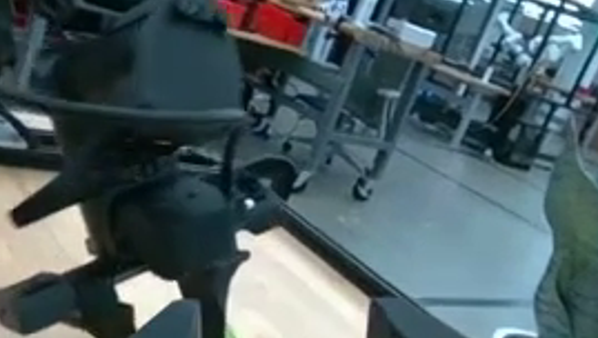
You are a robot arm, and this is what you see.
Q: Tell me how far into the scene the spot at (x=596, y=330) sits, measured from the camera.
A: 19.5 inches
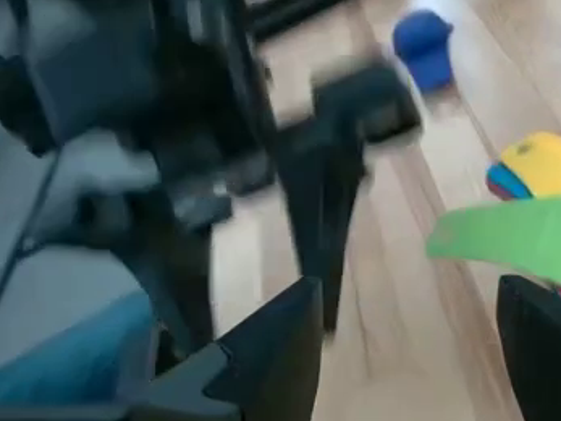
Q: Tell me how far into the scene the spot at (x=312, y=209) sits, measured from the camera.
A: 8.4 inches
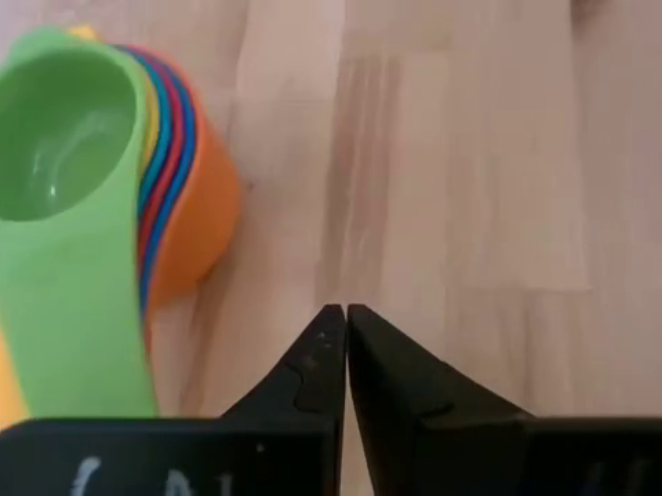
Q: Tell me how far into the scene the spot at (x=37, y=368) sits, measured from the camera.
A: 4.0 inches
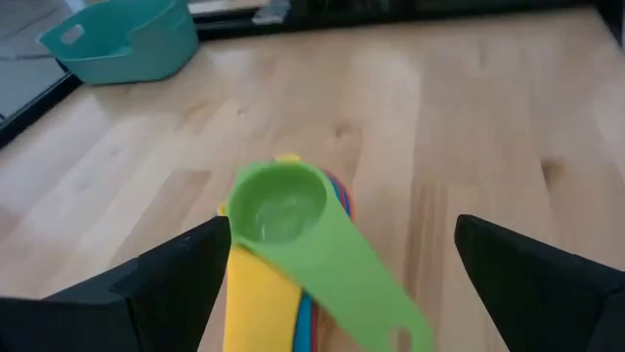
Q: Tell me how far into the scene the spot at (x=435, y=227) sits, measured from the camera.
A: 8.8 inches
